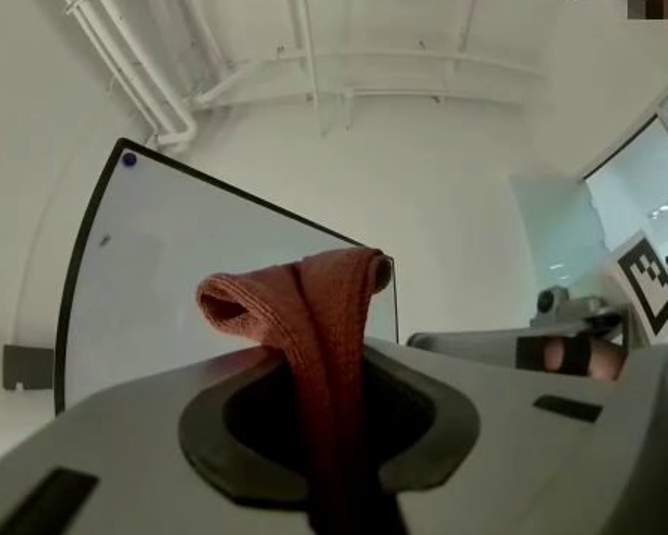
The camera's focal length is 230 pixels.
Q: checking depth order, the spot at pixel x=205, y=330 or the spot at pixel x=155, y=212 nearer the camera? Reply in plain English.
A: The spot at pixel x=155, y=212, I think.
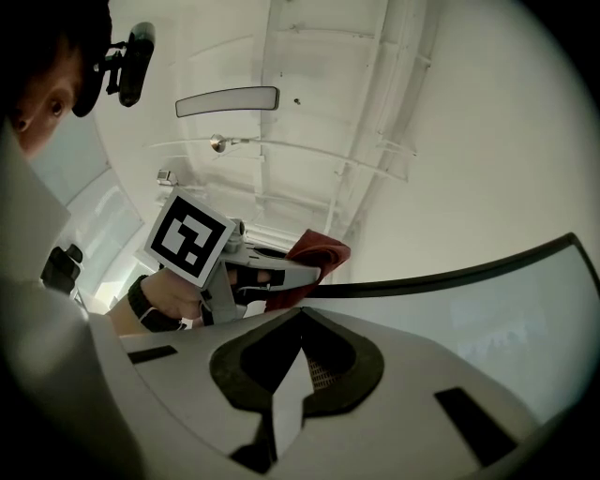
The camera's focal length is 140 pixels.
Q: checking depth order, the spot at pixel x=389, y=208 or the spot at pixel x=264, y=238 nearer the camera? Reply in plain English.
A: The spot at pixel x=389, y=208, I think.
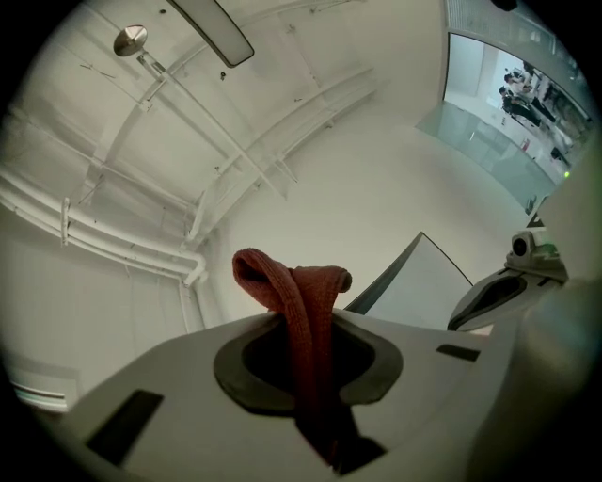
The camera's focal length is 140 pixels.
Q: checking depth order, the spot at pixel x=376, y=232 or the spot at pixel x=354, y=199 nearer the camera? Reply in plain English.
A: The spot at pixel x=376, y=232, I think.
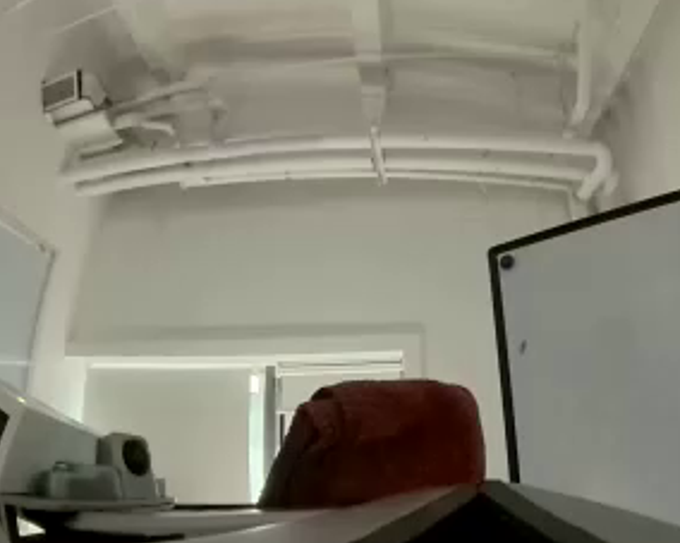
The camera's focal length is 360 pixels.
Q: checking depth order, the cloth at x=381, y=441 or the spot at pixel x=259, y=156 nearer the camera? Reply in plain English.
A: The cloth at x=381, y=441, I think.
